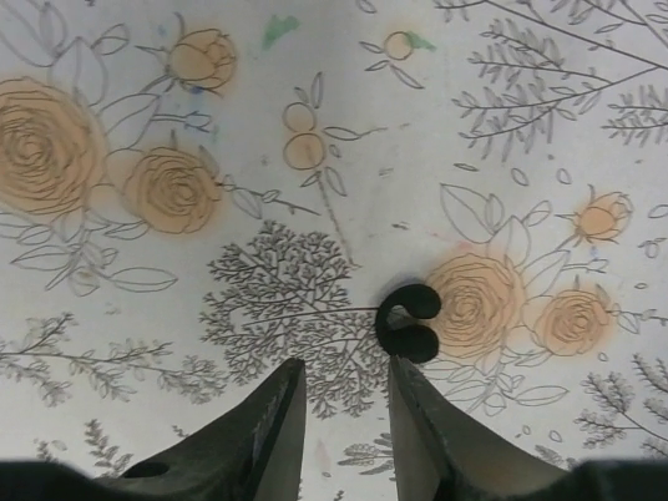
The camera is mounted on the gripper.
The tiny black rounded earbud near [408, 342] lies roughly 42 mm from the fingertips.
